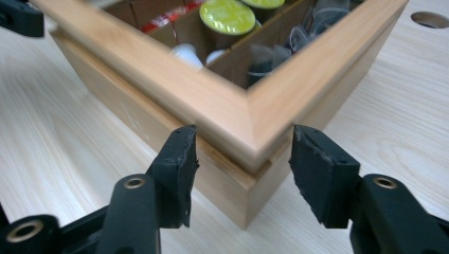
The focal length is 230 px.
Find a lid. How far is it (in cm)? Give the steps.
Location: (228, 17)
Opposite edges: (200, 17), (254, 17)
Span in pixels = 254 - 200 = 54 px
Actual span ~ 5.2 cm
Distance from the camera = focal length * actual span / span in pixels = 230 * 5.2 / 54 = 22.1 cm
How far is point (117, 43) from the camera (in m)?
0.134
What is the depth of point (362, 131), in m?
0.214
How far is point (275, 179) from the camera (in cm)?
14.9
